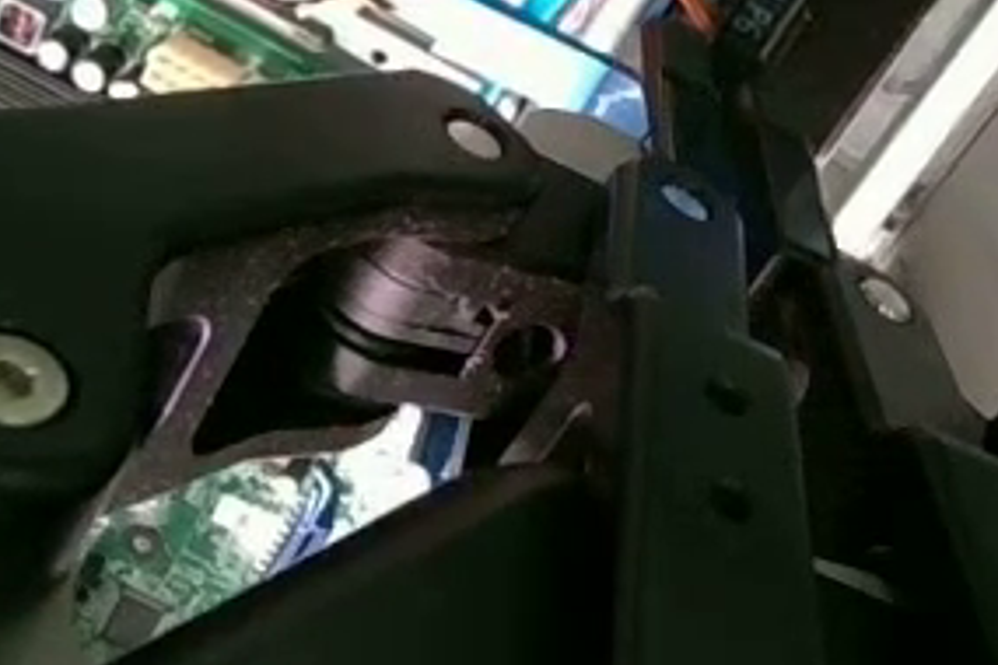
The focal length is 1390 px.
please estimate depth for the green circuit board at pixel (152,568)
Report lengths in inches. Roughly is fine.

15 inches.

